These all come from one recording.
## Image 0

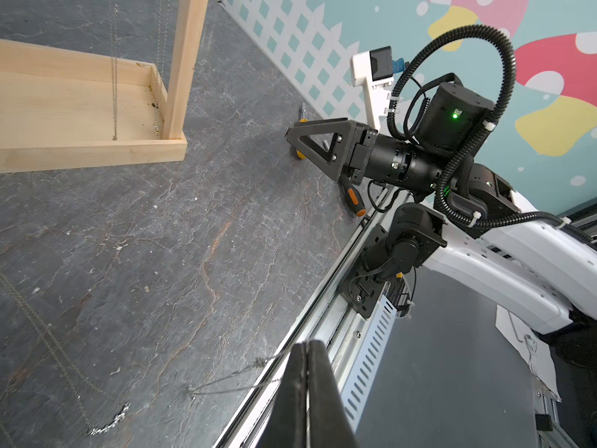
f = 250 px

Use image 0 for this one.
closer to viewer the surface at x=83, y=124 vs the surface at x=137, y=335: the surface at x=137, y=335
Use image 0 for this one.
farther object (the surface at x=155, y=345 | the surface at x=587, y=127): the surface at x=587, y=127
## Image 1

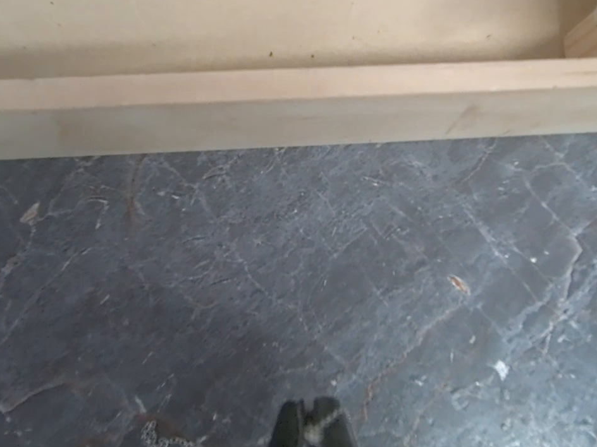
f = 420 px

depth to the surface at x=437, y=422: 12.4 centimetres
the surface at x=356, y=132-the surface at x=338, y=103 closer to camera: the surface at x=338, y=103
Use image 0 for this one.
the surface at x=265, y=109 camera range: 54.3 centimetres
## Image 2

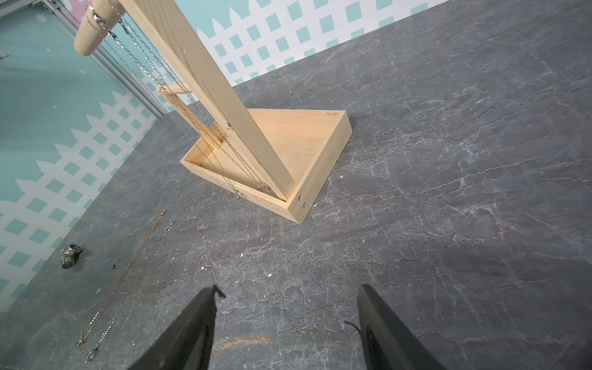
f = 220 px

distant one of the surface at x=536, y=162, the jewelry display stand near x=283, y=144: the jewelry display stand near x=283, y=144
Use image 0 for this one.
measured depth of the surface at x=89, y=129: 33.1 centimetres
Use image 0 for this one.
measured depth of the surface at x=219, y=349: 29.5 centimetres
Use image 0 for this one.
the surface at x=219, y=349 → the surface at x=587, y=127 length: 71.9 centimetres
